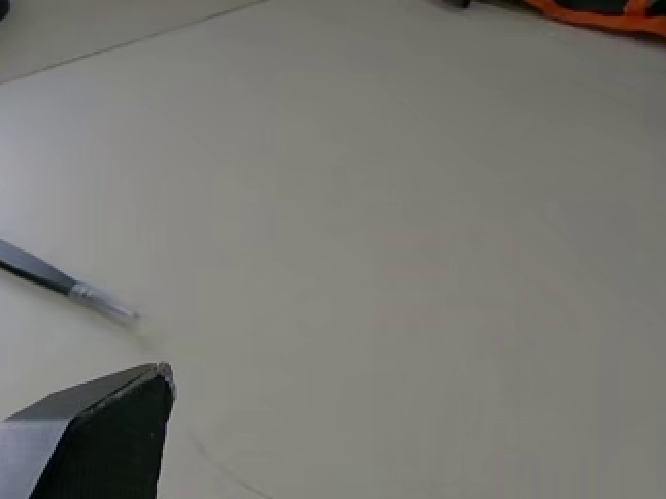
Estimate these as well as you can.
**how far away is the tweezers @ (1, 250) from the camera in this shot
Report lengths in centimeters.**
Depth: 24.7 cm.

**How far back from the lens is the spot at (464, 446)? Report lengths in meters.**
The spot at (464, 446) sits about 0.184 m away.

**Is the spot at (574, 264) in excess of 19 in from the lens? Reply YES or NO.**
NO

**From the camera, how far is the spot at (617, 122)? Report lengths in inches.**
I'd estimate 11.9 in.

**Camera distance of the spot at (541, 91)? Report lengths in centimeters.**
I'd say 32.7 cm.

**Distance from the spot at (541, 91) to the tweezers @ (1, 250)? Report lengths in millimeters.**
They're about 209 mm apart.

